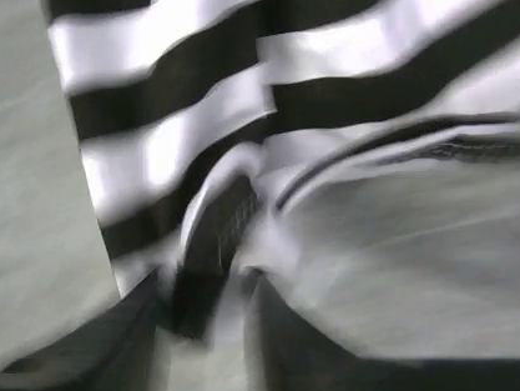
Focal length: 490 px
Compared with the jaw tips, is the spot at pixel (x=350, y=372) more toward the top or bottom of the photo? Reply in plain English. The spot at pixel (x=350, y=372) is closer to the bottom edge than the jaw tips.
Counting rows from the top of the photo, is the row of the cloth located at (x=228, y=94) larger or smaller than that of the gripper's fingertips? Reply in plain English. The row number is smaller for the cloth located at (x=228, y=94).
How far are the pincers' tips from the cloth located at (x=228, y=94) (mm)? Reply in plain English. Estimated at 67 mm.
